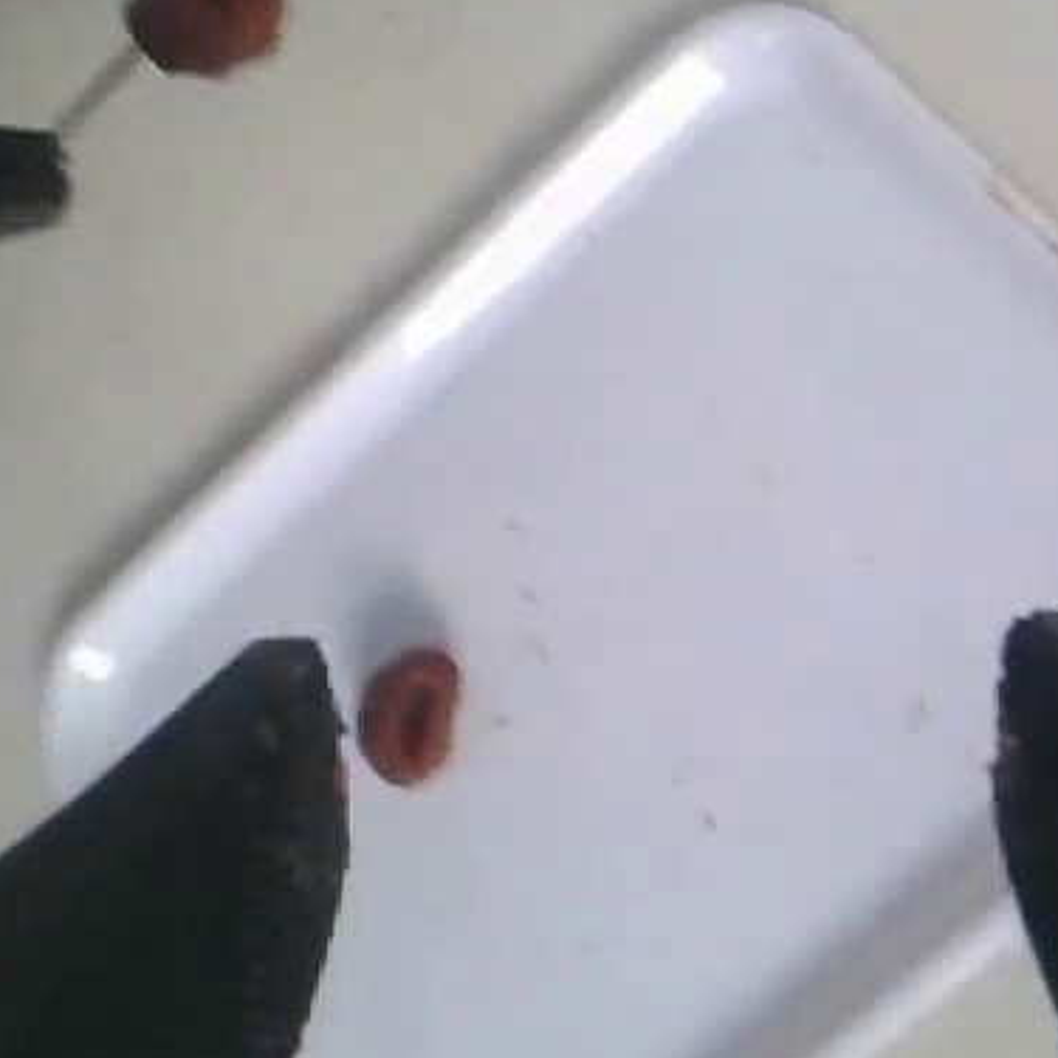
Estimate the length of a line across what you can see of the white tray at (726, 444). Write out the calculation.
Actual span ≈ 19.0 cm
Edges: (382, 322), (990, 955)
Span in the image = √((990 - 382)² + (955 - 322)²) = 878 px
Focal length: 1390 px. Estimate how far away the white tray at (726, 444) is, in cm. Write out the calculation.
Distance from the camera = focal length · actual span / span in the image = 1390 · 19.0 / 878 = 30.1 cm
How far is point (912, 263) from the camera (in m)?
0.298
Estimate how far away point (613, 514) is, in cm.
31.1
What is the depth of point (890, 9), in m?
0.314
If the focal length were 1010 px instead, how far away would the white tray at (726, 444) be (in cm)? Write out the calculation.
Distance from the camera = focal length · actual span / span in the image = 1010 · 19.0 / 878 = 21.9 cm
